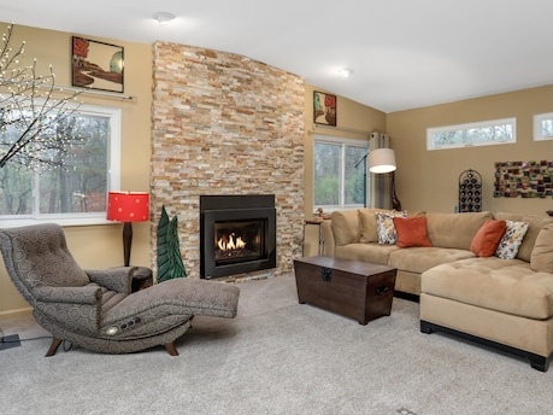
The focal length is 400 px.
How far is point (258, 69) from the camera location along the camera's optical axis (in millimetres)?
5350

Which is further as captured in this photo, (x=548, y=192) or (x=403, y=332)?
(x=548, y=192)

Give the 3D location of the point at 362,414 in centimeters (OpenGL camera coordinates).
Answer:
(46, -109, -213)

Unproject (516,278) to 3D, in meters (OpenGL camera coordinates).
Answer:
(1.81, -0.53, -2.95)

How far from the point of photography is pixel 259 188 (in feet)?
17.8

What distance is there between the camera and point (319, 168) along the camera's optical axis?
6.46 metres

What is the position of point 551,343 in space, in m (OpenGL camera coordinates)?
(1.83, -0.90, -2.60)

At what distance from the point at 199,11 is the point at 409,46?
2298 millimetres

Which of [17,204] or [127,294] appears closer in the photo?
[127,294]

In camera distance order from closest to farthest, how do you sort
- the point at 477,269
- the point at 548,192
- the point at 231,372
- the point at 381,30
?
the point at 231,372 < the point at 477,269 < the point at 381,30 < the point at 548,192

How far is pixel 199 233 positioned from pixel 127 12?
2.49m

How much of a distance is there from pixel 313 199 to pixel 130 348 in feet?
13.1

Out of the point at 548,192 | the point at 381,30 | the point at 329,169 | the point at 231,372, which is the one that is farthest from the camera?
the point at 329,169

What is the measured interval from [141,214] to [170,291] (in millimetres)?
1378

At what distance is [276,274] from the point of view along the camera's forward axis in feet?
18.6

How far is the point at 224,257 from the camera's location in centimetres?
519

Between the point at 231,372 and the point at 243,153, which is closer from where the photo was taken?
the point at 231,372

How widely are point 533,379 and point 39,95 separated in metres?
4.74

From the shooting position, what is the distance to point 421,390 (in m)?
2.37

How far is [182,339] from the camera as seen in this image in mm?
3248

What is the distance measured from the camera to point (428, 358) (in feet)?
9.23

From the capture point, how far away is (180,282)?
3.21 meters

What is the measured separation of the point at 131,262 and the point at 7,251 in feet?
5.92
